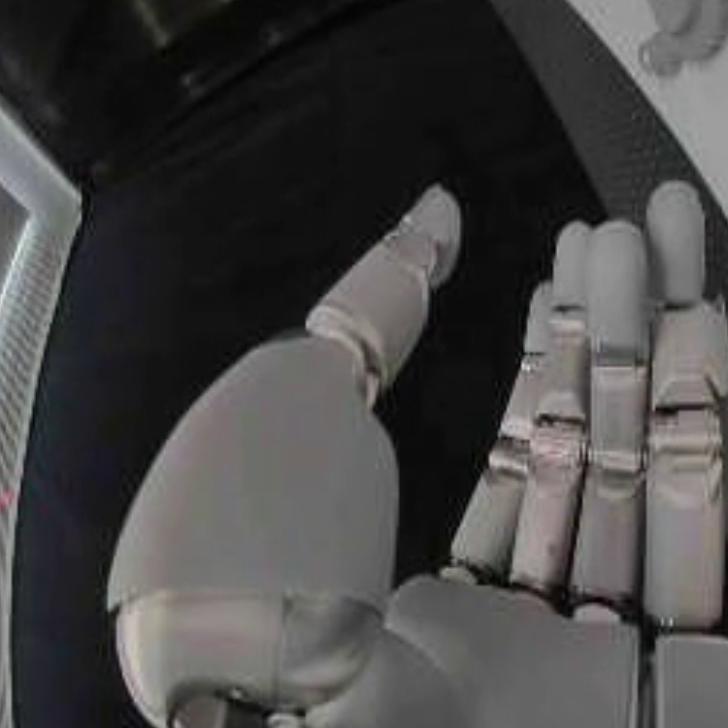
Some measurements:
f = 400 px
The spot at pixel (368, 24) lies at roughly 131 cm from the camera.
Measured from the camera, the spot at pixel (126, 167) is 161 cm away.
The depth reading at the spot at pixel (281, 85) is 136 cm.
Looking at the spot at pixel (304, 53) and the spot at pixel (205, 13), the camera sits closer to the spot at pixel (205, 13).
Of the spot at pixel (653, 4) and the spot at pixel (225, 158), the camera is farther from the spot at pixel (225, 158).
